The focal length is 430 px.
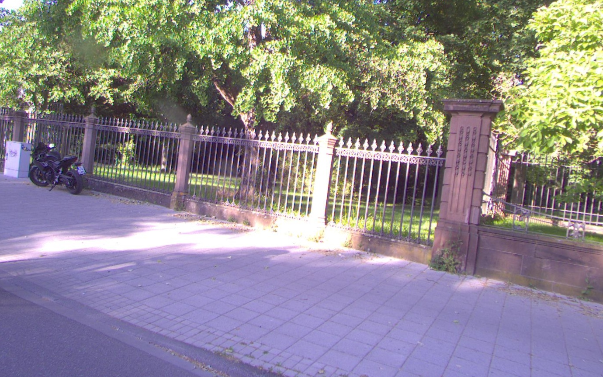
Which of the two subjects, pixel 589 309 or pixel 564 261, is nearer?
pixel 589 309

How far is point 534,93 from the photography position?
21.3 feet

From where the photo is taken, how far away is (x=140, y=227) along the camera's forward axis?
312 inches

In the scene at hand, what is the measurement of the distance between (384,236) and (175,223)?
4.11 m

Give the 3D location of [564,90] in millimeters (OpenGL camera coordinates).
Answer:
(3239, 1165, -5494)

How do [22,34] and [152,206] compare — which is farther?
[22,34]

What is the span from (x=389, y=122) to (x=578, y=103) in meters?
18.3

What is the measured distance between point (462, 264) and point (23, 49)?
1701cm

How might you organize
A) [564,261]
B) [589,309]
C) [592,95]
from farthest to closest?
[564,261] > [589,309] > [592,95]

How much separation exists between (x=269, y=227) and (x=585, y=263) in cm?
534

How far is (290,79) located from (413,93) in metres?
3.39

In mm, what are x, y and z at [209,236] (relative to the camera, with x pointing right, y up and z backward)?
(-1674, -848, -7799)

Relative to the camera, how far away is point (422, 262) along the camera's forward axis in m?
7.55

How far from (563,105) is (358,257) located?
3697 millimetres

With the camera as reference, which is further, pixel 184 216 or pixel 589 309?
pixel 184 216

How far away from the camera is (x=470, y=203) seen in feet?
23.4

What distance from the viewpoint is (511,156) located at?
1399 cm

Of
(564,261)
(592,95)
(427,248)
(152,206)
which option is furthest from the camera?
(152,206)

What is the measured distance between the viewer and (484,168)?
7053mm

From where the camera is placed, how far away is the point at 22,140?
44.5 feet

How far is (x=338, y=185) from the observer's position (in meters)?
8.62

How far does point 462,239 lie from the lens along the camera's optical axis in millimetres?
7145

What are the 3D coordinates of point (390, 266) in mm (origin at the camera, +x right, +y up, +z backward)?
(1412, -1205, -7049)
